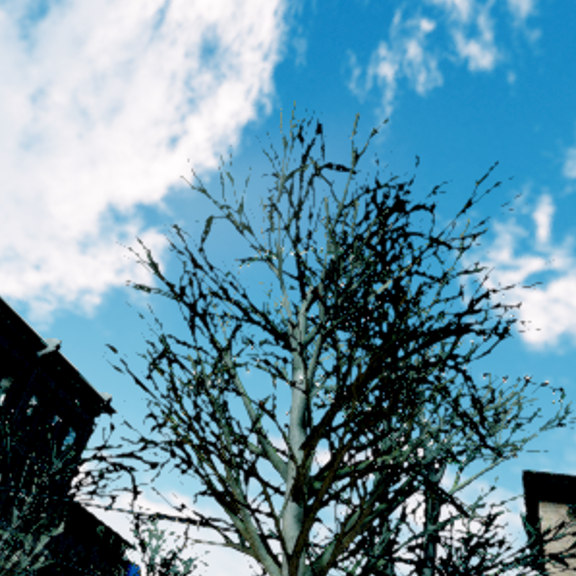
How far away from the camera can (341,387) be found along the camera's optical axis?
22.5 feet

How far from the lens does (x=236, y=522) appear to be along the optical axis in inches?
275

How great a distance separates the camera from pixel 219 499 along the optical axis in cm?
720

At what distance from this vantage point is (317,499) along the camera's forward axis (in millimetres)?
5916

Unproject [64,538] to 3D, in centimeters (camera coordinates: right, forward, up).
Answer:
(-1041, 2882, -1115)

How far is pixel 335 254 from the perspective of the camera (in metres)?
7.31

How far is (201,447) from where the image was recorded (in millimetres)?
6389

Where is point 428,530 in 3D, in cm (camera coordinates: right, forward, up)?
(135, 748, -248)

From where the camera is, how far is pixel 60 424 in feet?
91.9

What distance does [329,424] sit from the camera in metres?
6.57

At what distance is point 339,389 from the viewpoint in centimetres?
652
